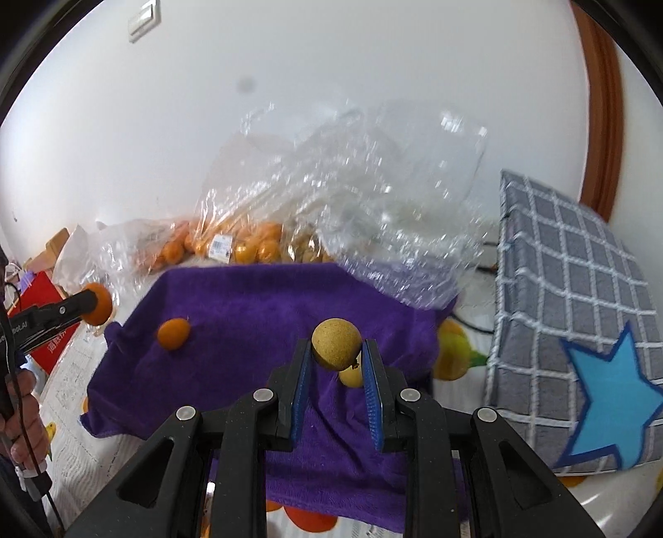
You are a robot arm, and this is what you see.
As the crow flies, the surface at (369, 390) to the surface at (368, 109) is 36.7 centimetres.
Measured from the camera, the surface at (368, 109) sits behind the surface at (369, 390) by 21.7 centimetres.
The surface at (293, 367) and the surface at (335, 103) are 36.4 centimetres apart.
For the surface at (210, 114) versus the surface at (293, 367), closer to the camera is the surface at (293, 367).
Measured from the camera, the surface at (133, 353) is 22.5 centimetres away.
